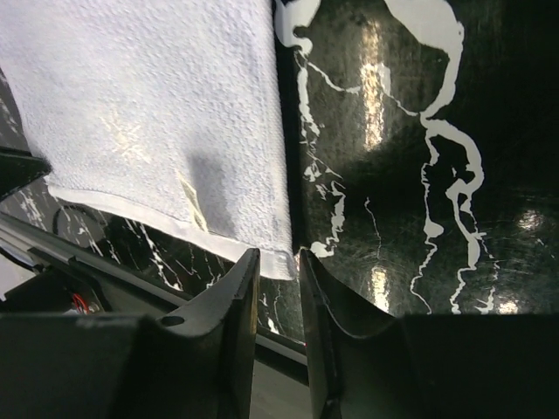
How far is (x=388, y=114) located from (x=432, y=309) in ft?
0.28

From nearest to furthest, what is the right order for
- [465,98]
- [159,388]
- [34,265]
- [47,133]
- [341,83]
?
1. [159,388]
2. [465,98]
3. [341,83]
4. [47,133]
5. [34,265]

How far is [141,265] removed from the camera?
0.31 meters

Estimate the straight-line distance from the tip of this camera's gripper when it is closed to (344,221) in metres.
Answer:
0.03

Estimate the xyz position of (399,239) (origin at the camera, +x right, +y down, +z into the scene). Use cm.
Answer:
(4.7, 1.1, 13.9)

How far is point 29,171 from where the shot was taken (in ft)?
0.84

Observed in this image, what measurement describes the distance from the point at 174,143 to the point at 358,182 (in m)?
0.09

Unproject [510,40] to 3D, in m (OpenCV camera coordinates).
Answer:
(0.061, -0.046, 0.090)

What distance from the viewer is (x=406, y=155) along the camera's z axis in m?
0.12

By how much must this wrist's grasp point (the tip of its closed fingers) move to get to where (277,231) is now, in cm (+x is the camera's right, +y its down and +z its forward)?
(-0.1, -1.1, 1.2)

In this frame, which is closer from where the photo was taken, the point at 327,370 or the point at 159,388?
the point at 159,388

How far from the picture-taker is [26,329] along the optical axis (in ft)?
0.11

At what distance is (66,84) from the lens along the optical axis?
0.663 feet

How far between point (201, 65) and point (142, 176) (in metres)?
0.09

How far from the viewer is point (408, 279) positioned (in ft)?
0.48

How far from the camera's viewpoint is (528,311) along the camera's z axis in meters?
0.12

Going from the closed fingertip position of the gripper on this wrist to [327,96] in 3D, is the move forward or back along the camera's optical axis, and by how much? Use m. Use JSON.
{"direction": "back", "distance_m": 0.021}

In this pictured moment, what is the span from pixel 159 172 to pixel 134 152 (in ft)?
0.07

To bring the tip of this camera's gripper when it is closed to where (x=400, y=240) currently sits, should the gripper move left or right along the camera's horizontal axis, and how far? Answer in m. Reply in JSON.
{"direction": "right", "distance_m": 0.050}

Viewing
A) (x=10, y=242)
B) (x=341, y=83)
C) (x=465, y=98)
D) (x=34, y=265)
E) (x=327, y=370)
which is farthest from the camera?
(x=10, y=242)

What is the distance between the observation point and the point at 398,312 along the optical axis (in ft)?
0.52

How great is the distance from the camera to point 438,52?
0.10 metres

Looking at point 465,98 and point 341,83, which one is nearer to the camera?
point 465,98

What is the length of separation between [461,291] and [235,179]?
0.11 m

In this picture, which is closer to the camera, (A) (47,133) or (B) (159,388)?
(B) (159,388)

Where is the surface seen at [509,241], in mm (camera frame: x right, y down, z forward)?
(77, 10, 114)

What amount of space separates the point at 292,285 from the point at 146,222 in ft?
0.35
